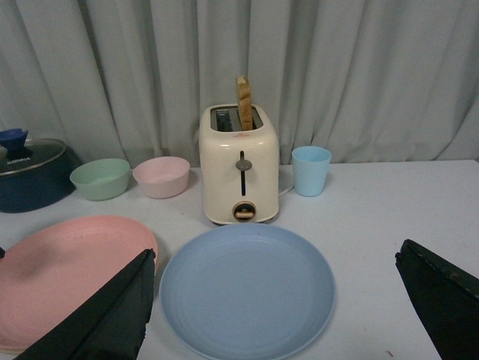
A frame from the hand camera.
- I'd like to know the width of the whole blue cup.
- About 6.5 cm
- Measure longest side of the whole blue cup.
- About 10.3 cm
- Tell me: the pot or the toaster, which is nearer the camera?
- The toaster
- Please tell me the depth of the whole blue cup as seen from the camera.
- About 56.4 cm
